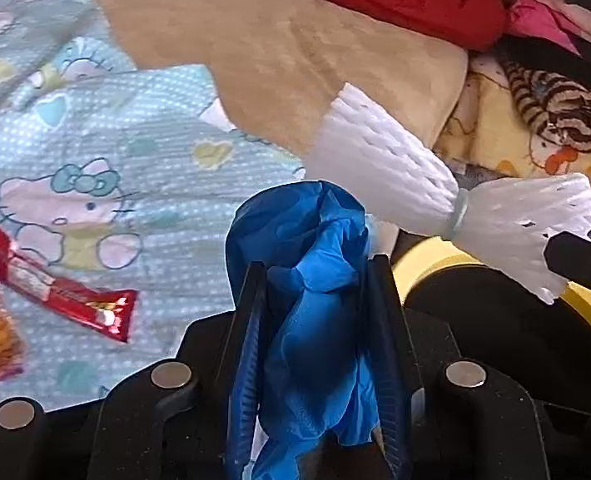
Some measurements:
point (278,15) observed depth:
26 in
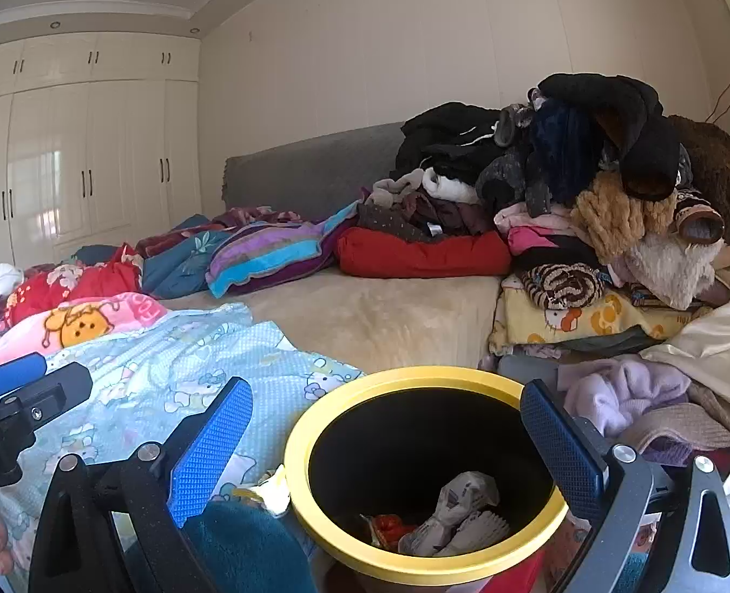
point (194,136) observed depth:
107 in
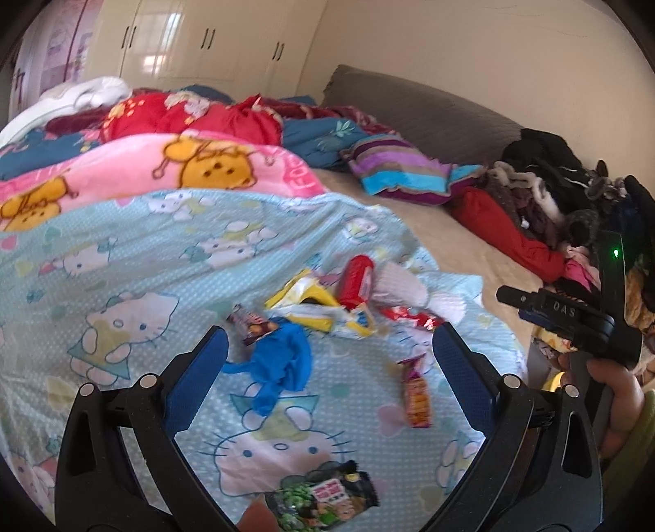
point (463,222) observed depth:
31 in
